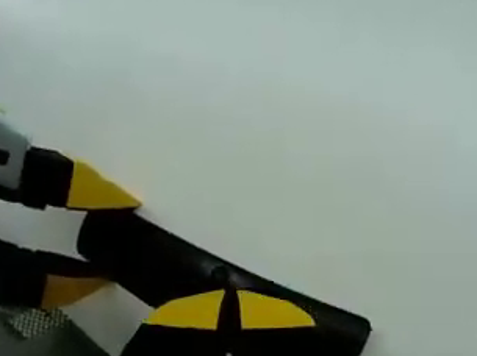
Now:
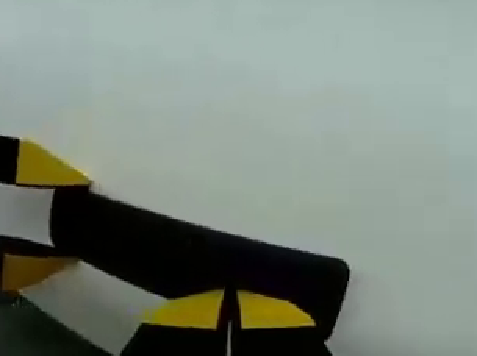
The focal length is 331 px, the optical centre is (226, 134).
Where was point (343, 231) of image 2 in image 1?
[376, 290]
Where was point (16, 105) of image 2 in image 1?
[66, 110]
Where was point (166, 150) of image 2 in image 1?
[216, 185]
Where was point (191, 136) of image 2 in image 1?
[243, 176]
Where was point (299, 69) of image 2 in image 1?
[359, 123]
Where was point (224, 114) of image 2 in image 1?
[279, 159]
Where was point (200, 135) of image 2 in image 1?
[252, 176]
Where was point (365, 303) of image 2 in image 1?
out of view
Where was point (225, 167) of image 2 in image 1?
[273, 212]
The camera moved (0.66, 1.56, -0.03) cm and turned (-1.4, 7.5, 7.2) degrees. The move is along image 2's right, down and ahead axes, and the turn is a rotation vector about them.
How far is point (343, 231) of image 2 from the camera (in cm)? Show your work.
Match in image 1: (376, 290)
Lens distortion: too large to triangulate
Depth by eye ≈ 13.1 cm
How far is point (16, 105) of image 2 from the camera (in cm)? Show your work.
Match in image 1: (66, 110)
Lens distortion: too large to triangulate
Depth by eye ≈ 21.1 cm
